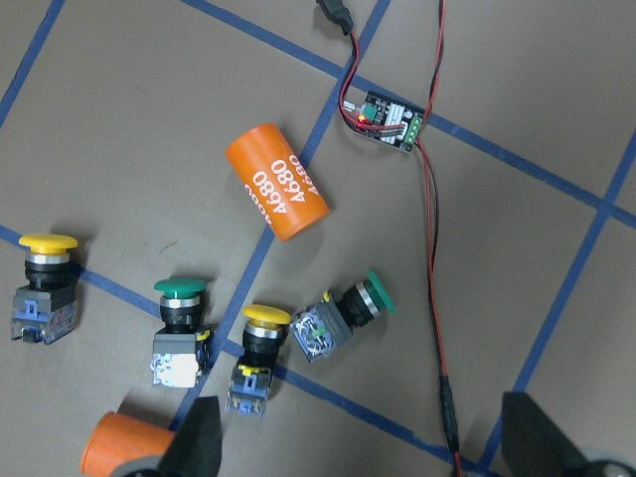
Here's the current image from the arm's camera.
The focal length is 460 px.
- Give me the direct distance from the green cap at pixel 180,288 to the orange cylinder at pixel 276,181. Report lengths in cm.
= 10.6
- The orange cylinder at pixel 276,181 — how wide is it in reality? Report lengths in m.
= 0.043
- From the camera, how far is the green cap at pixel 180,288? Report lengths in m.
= 0.340
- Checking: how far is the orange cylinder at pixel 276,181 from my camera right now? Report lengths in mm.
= 333
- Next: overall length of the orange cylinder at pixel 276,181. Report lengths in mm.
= 81
